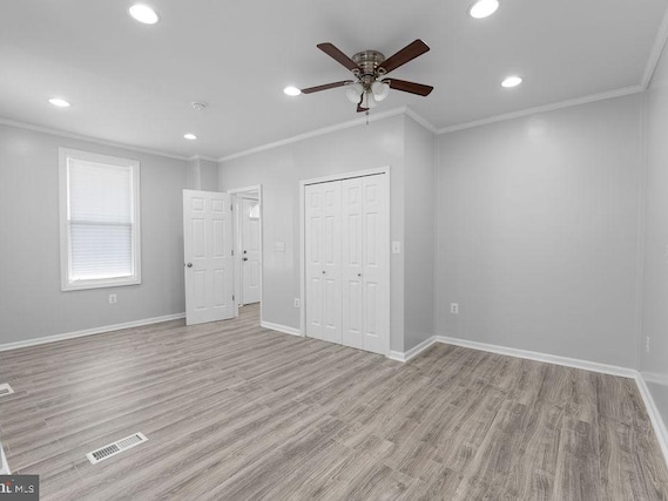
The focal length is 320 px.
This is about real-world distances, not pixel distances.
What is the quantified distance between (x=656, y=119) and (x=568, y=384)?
233 cm

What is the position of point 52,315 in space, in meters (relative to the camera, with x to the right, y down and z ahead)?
(-3.74, 0.86, 4.29)

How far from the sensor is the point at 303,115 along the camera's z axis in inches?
148

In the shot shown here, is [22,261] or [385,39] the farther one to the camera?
[22,261]

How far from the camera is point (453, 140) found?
4.06 meters

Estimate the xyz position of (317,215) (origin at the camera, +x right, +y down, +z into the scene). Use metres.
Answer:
(-0.22, -0.47, 4.30)

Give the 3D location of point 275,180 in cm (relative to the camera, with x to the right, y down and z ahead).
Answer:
(-88, -105, 485)

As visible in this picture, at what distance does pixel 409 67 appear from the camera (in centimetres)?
269

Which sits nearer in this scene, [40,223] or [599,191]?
[599,191]

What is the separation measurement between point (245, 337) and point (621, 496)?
392cm

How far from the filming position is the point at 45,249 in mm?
4239

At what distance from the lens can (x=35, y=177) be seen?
4.17m

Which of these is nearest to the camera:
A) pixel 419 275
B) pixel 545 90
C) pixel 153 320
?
pixel 545 90

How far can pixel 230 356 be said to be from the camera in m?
3.74

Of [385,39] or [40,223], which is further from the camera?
[40,223]

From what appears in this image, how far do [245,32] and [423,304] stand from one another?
10.7ft

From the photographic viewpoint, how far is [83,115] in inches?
148

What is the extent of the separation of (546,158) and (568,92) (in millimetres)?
645

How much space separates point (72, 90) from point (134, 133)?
1.23 m

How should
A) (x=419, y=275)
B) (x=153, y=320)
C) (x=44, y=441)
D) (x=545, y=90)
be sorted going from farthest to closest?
(x=153, y=320) > (x=419, y=275) > (x=545, y=90) > (x=44, y=441)

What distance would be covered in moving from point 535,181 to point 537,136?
478 millimetres

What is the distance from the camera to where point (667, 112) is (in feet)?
7.33

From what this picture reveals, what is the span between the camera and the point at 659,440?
82.7 inches
